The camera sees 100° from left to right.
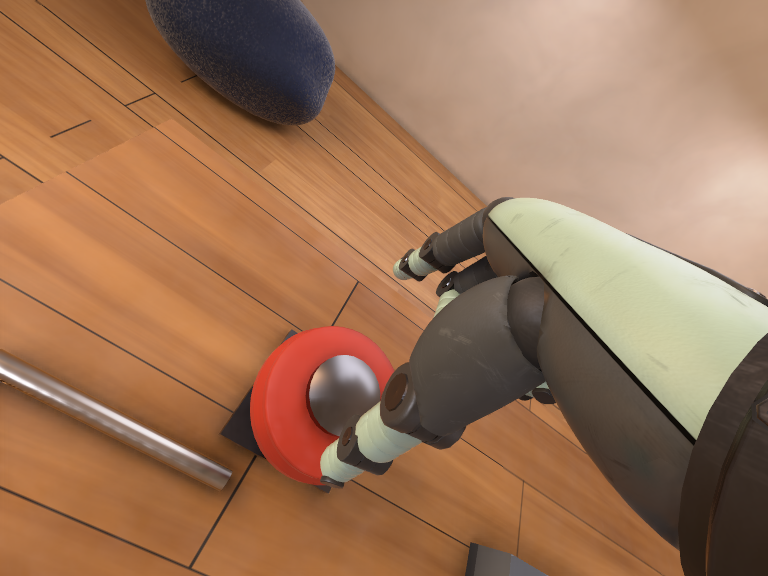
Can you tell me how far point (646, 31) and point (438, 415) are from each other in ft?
6.545

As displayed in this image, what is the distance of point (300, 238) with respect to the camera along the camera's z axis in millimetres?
394

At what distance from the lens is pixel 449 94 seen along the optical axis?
5.833 feet

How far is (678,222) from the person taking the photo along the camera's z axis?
1819 mm

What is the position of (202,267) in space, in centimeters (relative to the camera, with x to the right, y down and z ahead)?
(-18.1, -2.0, 31.9)

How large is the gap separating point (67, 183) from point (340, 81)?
1.905 m

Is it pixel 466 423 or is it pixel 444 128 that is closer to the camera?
pixel 466 423

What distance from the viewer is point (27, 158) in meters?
0.903

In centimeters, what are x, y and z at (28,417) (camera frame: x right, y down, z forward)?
(-24.4, 8.9, 22.0)

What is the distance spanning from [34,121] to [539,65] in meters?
1.970

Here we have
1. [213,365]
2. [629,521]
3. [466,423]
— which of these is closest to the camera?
[466,423]

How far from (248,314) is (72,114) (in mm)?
1231

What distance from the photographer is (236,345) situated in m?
0.308

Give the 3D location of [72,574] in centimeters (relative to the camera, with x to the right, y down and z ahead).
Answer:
(-19.8, 18.2, 20.4)

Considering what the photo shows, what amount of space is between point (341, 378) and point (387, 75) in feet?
6.673

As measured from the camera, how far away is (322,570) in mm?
274

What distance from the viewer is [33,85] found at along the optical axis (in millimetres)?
985

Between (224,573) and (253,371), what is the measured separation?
0.150 metres

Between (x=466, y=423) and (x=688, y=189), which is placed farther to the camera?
(x=688, y=189)

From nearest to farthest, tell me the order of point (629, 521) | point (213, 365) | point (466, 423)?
1. point (466, 423)
2. point (213, 365)
3. point (629, 521)

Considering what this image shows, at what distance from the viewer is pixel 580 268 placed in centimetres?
6.5

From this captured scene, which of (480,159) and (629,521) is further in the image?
(480,159)

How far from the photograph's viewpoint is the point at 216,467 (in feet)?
0.826
